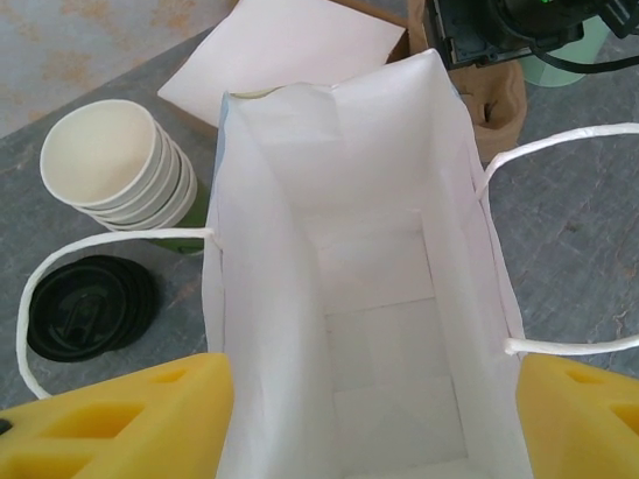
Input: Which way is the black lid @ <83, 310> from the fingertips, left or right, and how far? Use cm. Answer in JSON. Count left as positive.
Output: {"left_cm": 26.6}
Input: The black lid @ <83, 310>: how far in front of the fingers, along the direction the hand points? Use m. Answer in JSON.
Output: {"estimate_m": 0.260}
